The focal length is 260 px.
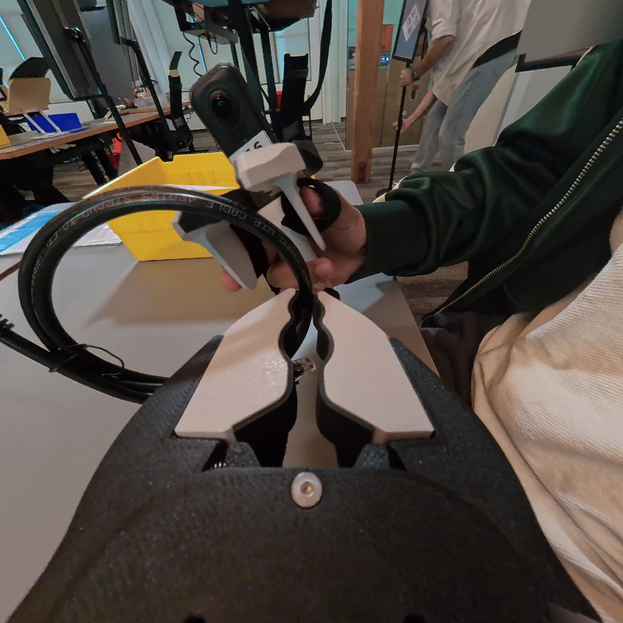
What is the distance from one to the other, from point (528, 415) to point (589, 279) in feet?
0.475

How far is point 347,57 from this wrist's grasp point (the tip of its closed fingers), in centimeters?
477.3

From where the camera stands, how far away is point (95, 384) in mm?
130

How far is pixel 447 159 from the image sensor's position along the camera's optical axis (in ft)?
6.418

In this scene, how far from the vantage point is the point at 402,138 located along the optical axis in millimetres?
3823

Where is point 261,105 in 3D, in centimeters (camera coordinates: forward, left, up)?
(159.5, 30.8, 125.6)

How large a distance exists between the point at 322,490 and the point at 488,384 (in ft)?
0.888

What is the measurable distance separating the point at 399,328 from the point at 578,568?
0.200 metres

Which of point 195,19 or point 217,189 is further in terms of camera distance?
point 195,19

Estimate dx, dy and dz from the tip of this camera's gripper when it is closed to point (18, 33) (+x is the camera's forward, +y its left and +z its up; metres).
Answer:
(4.423, 5.116, 4.841)

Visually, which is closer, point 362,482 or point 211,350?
point 362,482

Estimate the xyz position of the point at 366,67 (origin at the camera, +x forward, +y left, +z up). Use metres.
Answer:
(2.144, -0.454, 2.000)

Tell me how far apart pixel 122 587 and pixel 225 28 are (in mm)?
2421

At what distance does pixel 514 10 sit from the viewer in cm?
137.8

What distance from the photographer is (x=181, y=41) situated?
16.165 feet

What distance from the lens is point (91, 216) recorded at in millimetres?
91

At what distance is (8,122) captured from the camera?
2.074 meters

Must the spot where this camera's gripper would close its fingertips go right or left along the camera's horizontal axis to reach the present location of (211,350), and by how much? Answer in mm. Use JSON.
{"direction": "left", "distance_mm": 32}

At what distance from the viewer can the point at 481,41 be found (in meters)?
1.456

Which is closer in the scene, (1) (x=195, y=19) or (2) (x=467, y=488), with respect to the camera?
(2) (x=467, y=488)

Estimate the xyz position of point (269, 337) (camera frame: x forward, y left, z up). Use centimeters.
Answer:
(9.4, 1.5, -0.9)

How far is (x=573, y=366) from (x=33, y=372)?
0.487 m

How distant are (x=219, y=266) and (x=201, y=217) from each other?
0.279 meters

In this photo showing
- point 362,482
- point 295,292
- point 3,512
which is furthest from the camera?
point 3,512

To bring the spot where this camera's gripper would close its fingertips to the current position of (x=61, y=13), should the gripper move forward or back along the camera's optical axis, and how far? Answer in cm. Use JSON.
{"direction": "forward", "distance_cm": 66.0}

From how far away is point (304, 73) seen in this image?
1.714m

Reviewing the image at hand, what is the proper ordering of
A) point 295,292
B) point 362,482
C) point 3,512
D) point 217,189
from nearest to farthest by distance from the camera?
point 362,482 < point 295,292 < point 3,512 < point 217,189
